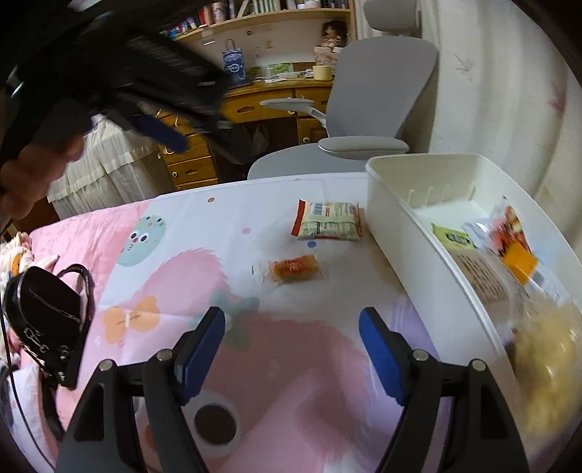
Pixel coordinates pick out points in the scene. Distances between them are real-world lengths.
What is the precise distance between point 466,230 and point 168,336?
14.97 inches

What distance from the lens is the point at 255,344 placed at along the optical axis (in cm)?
19.3

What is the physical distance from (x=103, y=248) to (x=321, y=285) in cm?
67.9

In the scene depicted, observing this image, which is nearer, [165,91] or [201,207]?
[165,91]

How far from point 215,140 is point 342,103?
0.80 meters

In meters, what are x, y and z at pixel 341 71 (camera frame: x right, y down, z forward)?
(0.197, -0.711, 0.654)

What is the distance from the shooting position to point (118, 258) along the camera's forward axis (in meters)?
0.29

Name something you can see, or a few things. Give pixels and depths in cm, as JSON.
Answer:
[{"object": "cartoon-printed sheet", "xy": [174, 233], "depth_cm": 31.2}, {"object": "red-edged noodle packet", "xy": [329, 219], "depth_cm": 26.9}, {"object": "white bin", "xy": [400, 233], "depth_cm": 18.6}]

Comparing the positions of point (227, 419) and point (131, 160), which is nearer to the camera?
point (227, 419)

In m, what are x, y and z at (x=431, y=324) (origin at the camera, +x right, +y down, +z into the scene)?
(0.124, 0.065, 0.162)

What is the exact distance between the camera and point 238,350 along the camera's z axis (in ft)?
0.62

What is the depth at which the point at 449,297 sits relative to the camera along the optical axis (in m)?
0.13

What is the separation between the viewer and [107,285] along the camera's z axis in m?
0.26

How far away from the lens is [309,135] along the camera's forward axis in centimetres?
103.3

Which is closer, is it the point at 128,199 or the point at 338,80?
the point at 338,80

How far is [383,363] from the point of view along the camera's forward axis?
75 millimetres

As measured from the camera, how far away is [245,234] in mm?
290

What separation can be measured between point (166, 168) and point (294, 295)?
1467 mm
